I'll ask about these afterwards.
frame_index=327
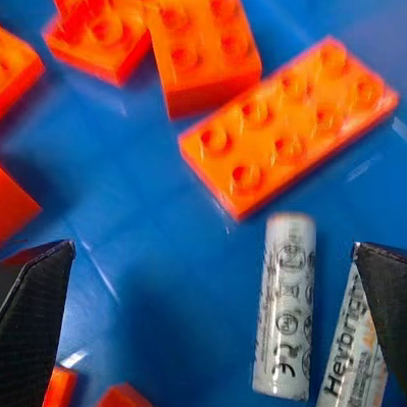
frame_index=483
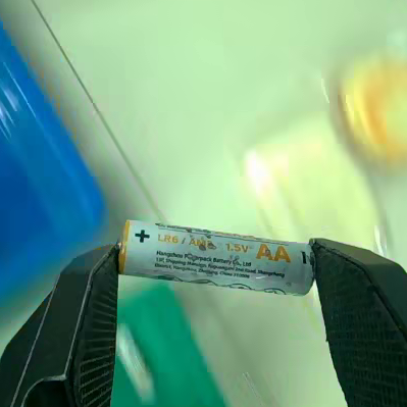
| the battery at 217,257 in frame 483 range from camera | 10 cm. |
